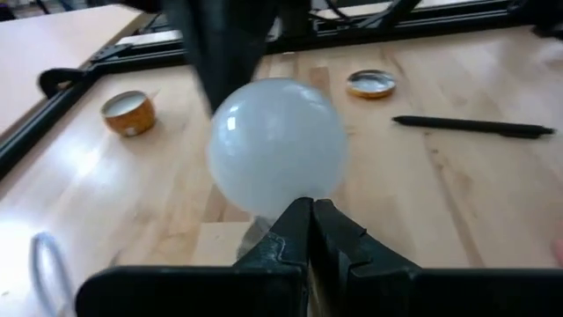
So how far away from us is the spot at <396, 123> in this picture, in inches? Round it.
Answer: 12 inches from the camera.
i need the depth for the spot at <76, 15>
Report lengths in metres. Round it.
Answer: Somewhere near 0.97 metres.
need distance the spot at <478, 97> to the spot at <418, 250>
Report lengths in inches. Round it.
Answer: Approximately 9 inches.
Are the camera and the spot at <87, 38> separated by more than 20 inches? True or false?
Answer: true
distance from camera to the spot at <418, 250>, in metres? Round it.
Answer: It's 0.21 metres away.
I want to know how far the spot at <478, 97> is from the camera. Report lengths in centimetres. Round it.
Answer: I'd estimate 33 centimetres.
